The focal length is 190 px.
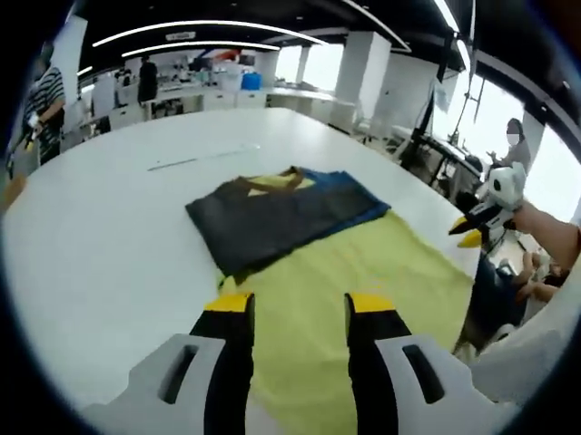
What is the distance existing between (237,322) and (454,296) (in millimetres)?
313

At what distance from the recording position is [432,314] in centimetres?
18.4

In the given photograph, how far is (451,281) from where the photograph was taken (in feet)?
0.748

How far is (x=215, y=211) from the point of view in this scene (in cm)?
26.1

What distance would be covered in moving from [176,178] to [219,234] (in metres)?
0.194

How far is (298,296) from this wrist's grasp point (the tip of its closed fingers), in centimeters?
7.4

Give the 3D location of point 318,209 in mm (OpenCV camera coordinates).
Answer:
(32, -6, 305)

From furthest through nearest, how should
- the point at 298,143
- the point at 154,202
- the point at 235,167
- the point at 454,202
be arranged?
the point at 454,202 → the point at 298,143 → the point at 235,167 → the point at 154,202

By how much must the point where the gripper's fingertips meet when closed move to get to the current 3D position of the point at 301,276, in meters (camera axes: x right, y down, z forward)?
(0.007, 0.021, 0.085)

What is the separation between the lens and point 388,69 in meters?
3.206

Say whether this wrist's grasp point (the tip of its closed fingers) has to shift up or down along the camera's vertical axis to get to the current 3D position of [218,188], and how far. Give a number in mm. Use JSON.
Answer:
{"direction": "up", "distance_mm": 94}

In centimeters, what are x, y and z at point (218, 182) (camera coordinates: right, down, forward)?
(-14.7, -5.7, 33.0)

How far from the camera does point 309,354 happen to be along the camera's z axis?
14.1 cm

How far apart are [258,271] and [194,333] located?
0.144 meters

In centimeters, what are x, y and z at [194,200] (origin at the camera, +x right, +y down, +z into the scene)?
(-15.9, -1.9, 26.6)

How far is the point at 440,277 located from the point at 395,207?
7.17 inches

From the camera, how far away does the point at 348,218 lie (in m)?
0.302

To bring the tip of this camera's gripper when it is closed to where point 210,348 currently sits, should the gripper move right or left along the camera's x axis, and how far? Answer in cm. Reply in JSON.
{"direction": "left", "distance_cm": 3.0}

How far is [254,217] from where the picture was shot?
26.4 centimetres

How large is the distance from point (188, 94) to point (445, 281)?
256.4 cm

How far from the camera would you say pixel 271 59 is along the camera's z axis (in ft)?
14.491

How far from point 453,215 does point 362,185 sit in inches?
12.20

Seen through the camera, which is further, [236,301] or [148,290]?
[148,290]

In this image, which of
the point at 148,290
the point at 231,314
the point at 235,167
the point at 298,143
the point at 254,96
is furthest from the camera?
the point at 254,96

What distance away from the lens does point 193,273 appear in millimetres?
186

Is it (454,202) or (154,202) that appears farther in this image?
(454,202)

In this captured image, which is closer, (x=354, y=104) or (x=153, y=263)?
(x=153, y=263)
